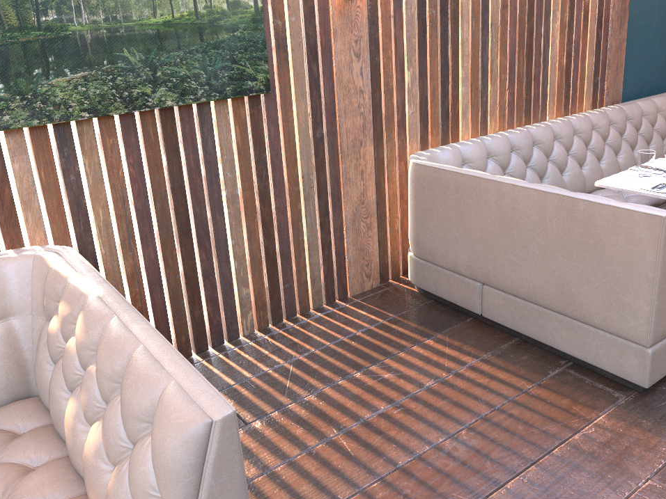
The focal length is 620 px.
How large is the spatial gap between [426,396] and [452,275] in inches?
35.5

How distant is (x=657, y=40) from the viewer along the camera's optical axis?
539cm

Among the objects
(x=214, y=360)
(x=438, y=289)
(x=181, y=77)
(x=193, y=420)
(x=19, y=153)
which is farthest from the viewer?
(x=438, y=289)

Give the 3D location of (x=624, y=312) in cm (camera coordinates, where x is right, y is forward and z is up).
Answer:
(129, 274, -28)

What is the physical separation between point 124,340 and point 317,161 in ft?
6.38

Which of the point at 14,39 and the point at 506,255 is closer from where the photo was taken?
the point at 14,39

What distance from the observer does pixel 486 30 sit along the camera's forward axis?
406 centimetres

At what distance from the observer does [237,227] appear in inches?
131

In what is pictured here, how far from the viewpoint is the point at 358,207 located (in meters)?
3.79

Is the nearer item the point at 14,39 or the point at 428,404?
the point at 14,39

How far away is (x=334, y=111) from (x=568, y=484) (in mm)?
2216

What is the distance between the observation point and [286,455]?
2.59 m

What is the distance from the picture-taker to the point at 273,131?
3.31 m

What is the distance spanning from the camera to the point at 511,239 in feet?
10.3

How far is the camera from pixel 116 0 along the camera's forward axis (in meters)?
2.61

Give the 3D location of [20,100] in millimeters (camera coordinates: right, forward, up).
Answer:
(-1281, 2507, 611)

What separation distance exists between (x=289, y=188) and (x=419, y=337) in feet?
3.60

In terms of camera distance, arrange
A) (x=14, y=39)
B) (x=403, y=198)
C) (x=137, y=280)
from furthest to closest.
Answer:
(x=403, y=198) → (x=137, y=280) → (x=14, y=39)

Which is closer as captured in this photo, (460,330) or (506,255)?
(506,255)

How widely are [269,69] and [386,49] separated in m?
0.81

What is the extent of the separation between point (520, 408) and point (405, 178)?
5.60 feet

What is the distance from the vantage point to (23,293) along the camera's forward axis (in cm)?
255

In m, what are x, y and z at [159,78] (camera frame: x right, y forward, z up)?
(-0.80, 2.81, 0.79)
